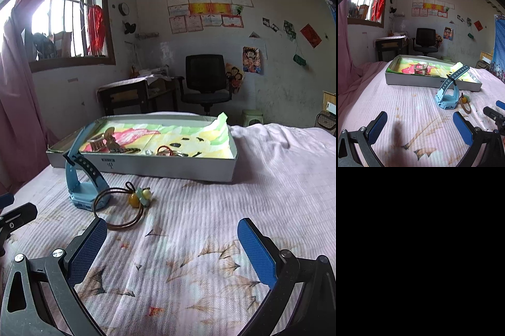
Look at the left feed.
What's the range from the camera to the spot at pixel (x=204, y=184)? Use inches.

8.3

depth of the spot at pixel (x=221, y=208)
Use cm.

17.1

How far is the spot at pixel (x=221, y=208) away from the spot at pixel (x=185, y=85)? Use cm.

193.1

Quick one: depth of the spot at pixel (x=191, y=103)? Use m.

1.489

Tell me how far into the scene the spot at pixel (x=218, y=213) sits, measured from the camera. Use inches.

6.5

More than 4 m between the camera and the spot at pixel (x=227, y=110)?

no

